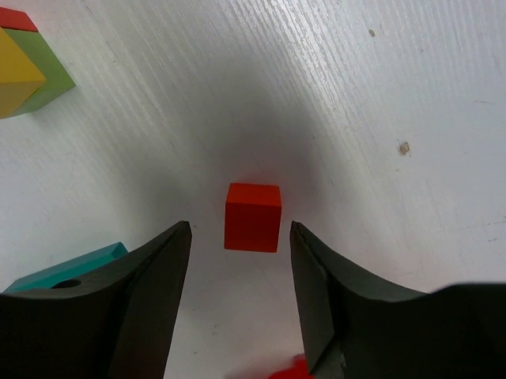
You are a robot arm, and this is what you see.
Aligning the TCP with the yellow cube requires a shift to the left.
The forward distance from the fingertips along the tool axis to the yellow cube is 16 mm.
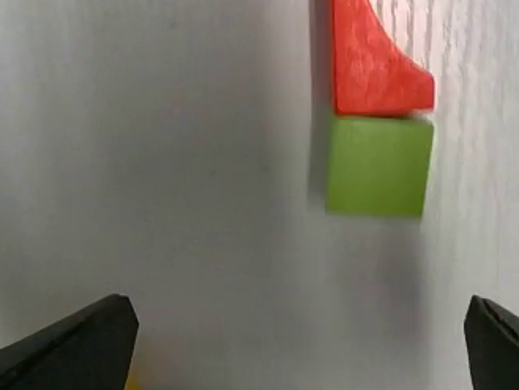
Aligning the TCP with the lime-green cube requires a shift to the right.
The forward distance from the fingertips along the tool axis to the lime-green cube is 31 mm.
